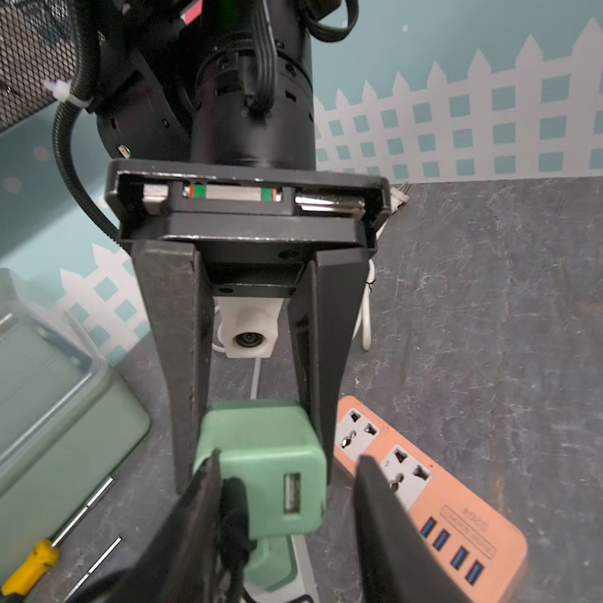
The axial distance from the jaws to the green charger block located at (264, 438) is 14 millimeters.
